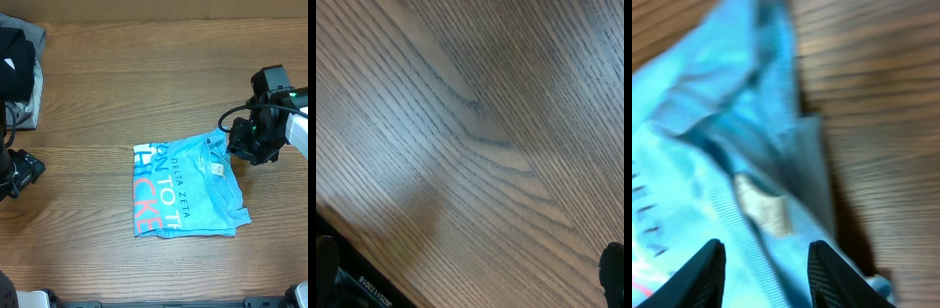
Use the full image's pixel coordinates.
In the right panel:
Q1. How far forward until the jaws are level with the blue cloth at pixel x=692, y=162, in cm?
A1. ~8.2 cm

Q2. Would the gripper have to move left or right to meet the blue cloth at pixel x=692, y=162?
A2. left

